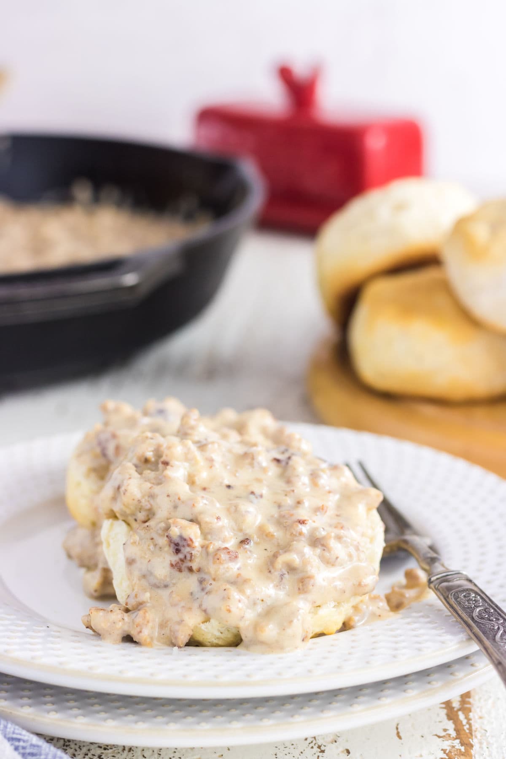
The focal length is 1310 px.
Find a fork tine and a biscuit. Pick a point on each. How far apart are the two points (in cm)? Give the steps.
Fork tine: at (385, 506), depth ≈ 39.2 cm
Biscuit: at (224, 632), depth ≈ 32.4 cm
Offset across the image ≈ 5.3 cm
Depth offset = 39.2 - 32.4 = 6.8 cm
Distance = √(offset across the image² + depth offset²) = √(5.3² + 6.8²) = 8.6 cm
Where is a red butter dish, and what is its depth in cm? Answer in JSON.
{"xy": [311, 150], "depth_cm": 86.2}
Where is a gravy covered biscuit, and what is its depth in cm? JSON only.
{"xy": [234, 536], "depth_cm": 33.2}
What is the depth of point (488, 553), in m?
0.360
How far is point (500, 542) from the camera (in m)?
0.364
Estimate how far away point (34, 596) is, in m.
0.355
